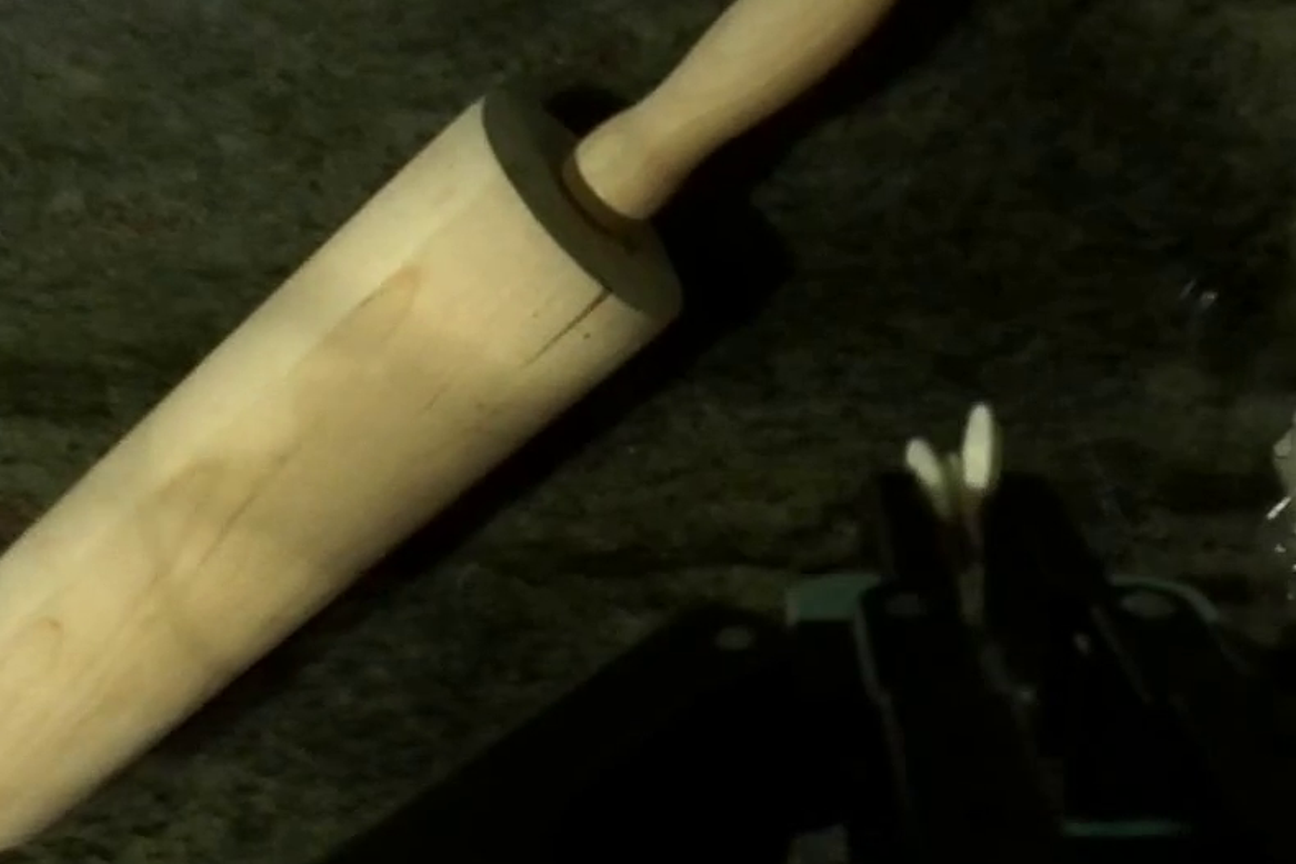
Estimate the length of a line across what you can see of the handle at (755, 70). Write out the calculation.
True size ≈ 2.1 cm
Endpoints: (714, 24), (784, 103)
Size in the image = √((784 − 714)² + (103 − 24)²) = 106 px
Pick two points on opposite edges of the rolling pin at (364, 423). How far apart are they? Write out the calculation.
True size ≈ 5.9 cm
Endpoints: (265, 303), (437, 512)
Size in the image = √((437 − 265)² + (512 − 303)²) = 271 px
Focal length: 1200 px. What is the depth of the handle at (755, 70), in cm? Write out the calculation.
Distance = focal length × true size ÷ size in the image = 1200 × 2.1 ÷ 106 = 23.8 cm
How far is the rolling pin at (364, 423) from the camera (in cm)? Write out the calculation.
Distance = focal length × true size ÷ size in the image = 1200 × 5.9 ÷ 271 = 26.1 cm
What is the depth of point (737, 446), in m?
0.328
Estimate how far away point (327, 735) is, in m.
0.379
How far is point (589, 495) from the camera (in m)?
0.336
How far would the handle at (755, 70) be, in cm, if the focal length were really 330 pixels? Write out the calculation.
Distance = focal length × true size ÷ size in the image = 330 × 2.1 ÷ 106 = 6.5 cm
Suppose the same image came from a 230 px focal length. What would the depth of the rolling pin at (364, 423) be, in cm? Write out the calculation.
Distance = focal length × true size ÷ size in the image = 230 × 5.9 ÷ 271 = 5.0 cm
